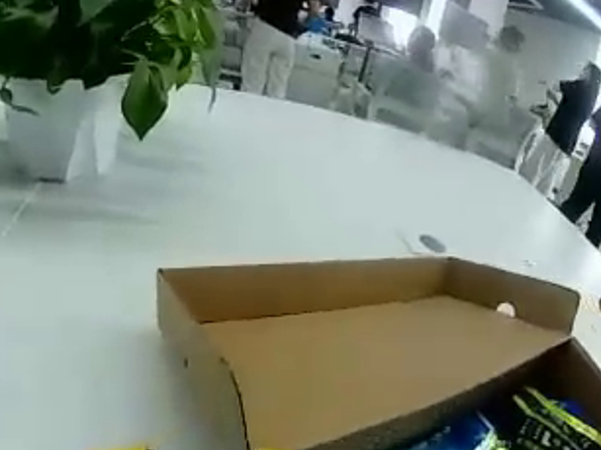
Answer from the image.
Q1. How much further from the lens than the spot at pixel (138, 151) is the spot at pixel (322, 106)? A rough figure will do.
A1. 240 centimetres.

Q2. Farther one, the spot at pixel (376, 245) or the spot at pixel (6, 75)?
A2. The spot at pixel (376, 245).

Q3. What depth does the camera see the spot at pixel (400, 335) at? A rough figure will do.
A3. 29 centimetres.

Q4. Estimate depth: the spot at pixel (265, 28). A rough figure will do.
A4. 239 centimetres.

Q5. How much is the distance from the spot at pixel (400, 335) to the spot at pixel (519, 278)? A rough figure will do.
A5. 15 centimetres.

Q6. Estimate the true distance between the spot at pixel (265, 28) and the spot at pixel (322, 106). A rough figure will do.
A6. 74 centimetres.

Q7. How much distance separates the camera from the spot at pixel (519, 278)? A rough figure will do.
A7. 34 centimetres.

